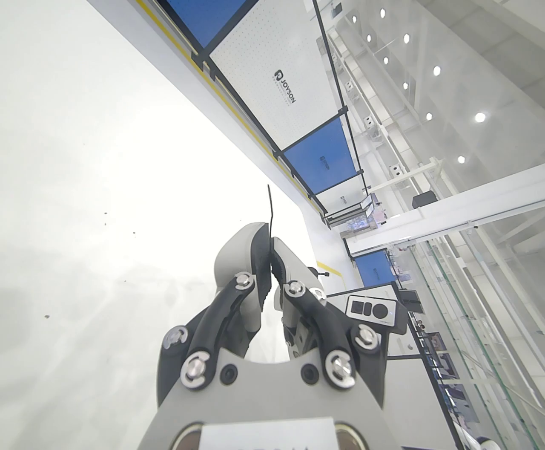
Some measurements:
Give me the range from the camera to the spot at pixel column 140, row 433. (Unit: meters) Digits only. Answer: 0.149
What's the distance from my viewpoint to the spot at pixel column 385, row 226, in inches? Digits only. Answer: 144.4
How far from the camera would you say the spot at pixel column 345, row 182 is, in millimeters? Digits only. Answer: 3098
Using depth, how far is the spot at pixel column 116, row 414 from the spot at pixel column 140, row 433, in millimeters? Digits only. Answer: 27
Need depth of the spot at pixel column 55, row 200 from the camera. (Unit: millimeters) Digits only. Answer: 154
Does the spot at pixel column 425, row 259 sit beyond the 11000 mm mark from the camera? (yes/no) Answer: no
